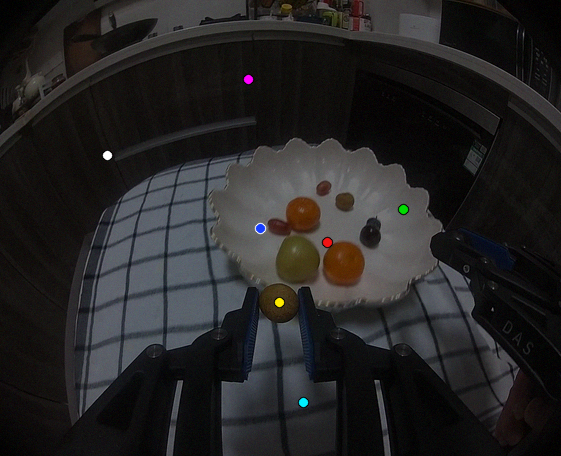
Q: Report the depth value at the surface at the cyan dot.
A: 6.2 inches
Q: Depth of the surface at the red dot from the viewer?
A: 10.8 inches
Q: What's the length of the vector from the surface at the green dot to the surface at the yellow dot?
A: 10.0 inches
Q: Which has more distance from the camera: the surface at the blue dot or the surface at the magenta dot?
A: the surface at the magenta dot
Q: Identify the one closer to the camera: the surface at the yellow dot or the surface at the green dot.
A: the surface at the yellow dot
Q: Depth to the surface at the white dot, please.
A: 23.8 inches
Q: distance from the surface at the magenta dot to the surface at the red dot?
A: 26.7 inches
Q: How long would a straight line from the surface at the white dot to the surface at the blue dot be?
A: 31.1 inches
